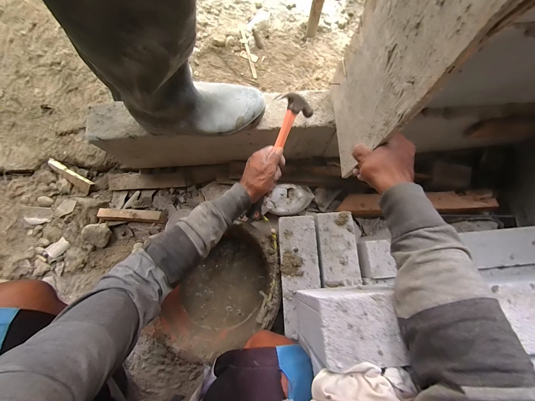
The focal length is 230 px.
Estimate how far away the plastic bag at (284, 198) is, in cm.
68.7
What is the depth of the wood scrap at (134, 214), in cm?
70.7
